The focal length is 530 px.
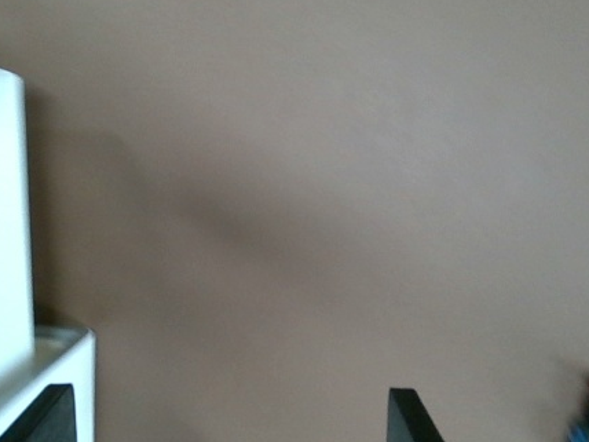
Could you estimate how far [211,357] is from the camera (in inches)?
18.17

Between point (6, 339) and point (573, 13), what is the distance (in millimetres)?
487

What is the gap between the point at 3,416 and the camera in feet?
1.084

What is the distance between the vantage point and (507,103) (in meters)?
0.416

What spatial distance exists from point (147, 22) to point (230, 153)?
0.123 metres

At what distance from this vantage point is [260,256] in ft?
1.461

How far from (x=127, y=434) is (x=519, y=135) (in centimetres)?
42.0

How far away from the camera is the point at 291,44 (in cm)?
41.6

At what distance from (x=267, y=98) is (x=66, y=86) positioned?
0.167 meters

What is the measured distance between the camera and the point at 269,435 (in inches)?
18.56

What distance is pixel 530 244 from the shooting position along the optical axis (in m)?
0.433

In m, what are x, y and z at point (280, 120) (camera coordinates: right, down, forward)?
(-0.012, -0.081, 0.426)

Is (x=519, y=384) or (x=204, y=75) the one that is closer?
(x=204, y=75)

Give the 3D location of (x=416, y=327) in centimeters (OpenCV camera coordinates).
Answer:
(10.1, 8.8, 44.9)

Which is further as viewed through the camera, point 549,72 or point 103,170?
point 103,170

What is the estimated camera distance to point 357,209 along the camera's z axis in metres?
0.435

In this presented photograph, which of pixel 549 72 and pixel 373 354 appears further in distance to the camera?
pixel 373 354

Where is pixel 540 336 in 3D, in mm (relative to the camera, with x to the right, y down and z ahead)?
(201, 95, 445)

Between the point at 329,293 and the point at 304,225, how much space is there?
0.062 m

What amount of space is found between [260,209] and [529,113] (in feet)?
0.733

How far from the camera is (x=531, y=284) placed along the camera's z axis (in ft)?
1.438
